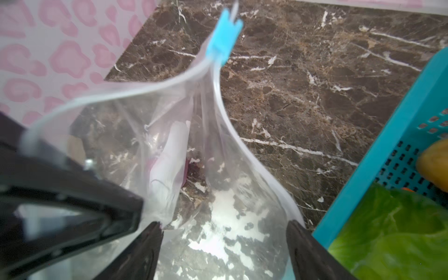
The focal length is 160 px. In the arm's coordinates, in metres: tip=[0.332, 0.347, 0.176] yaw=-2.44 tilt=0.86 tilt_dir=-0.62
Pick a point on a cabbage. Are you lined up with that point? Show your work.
Cabbage: pixel (391, 241)
Going straight down, the gripper lands at: (251, 213)
Error right in the image ≈ 0.109 m
Error up in the image ≈ -0.011 m
Image right, in the arm's axes = (cos(yaw), sin(yaw)) = (cos(-2.44), sin(-2.44)) = (-0.764, -0.645)
Image up, in the arm's axes = (-sin(yaw), cos(yaw)) = (0.645, -0.764)
Move = error right * image right + error up * image up = 0.109 * (-0.764, -0.645) + (-0.011) * (0.645, -0.764) = (-0.090, -0.062) m
Target = tip + move = (0.332, 0.347) + (-0.090, -0.062) = (0.242, 0.285) m
Distance to move = sqrt((-0.090)^2 + (-0.062)^2) = 0.109 m
Lined up (within 0.02 m)? 0.109 >= 0.02, so no
